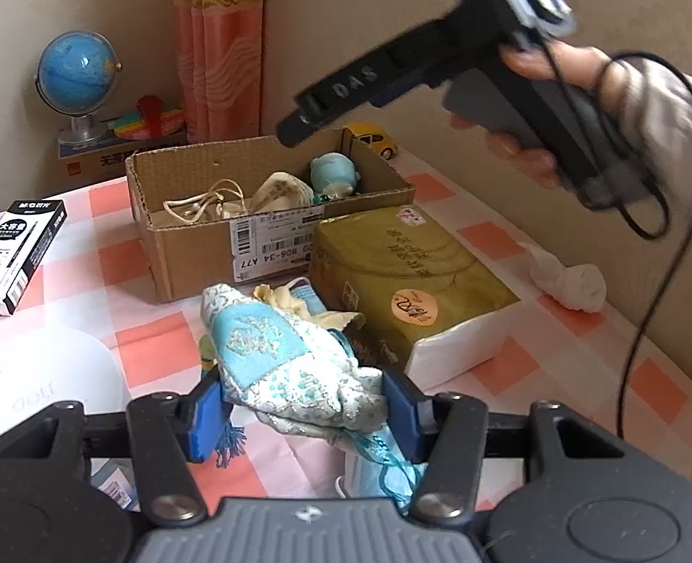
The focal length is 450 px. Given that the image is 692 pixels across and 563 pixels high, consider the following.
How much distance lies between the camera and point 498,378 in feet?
1.03

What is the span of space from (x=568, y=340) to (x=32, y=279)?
1.554ft

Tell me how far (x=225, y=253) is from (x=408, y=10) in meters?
0.42

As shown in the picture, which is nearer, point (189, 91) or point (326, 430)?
point (326, 430)

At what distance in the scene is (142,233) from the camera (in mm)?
332

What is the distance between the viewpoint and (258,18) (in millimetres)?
813

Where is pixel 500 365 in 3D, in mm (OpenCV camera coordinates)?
(118, 63, 324)

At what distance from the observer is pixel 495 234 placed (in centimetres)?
46.2

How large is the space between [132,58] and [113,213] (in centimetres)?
89.7

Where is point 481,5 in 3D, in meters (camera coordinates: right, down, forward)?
(0.065, -0.124, 0.170)

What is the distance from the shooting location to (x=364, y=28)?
60.0 centimetres

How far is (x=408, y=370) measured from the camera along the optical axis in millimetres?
268

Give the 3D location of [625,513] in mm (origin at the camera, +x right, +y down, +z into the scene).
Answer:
(44, 36, 53)

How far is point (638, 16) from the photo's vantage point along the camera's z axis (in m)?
0.28

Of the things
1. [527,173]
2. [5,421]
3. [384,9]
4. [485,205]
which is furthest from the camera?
[384,9]

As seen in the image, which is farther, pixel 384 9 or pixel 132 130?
pixel 132 130

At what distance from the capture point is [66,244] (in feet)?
1.23

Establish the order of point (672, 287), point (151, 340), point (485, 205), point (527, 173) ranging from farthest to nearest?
1. point (485, 205)
2. point (672, 287)
3. point (151, 340)
4. point (527, 173)

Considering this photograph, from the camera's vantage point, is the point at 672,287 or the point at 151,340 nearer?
the point at 151,340

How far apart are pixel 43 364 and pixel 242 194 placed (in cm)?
28.8

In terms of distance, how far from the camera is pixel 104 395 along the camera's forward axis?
0.624 ft

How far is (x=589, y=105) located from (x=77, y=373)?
0.29m

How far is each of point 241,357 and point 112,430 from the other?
53 millimetres
